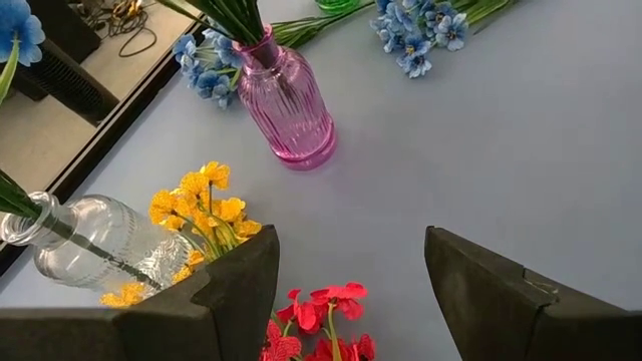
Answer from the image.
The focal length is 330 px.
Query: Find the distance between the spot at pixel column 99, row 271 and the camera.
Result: 21.4 centimetres
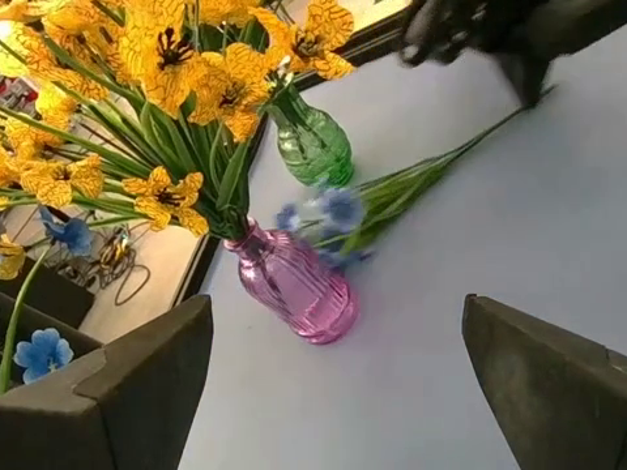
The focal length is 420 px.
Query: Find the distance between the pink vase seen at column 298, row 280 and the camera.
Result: 32.7 centimetres
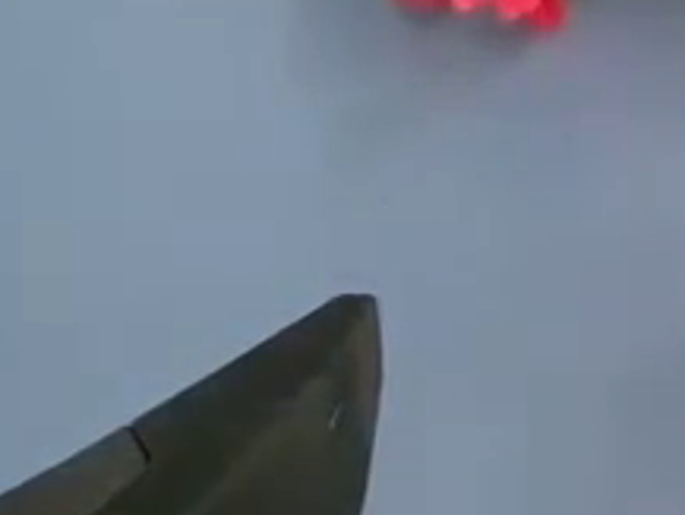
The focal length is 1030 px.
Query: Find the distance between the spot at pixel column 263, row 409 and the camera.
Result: 8.1 centimetres
